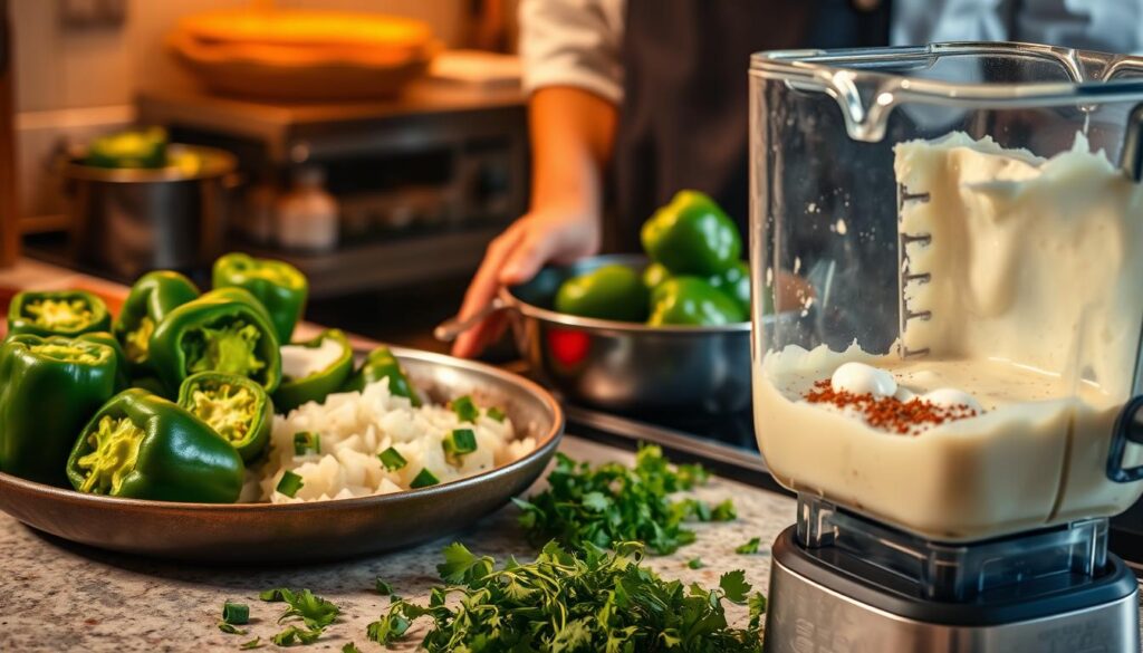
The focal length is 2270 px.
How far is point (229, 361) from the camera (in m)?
1.327
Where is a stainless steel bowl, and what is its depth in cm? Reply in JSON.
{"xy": [623, 351], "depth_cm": 152.0}
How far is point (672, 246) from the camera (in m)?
1.605
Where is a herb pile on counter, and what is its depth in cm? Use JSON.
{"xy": [621, 505], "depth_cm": 130.8}
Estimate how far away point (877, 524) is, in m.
1.067
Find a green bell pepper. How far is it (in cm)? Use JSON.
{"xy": [154, 453], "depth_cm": 121.0}
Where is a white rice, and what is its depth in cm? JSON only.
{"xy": [370, 438], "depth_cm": 129.4}
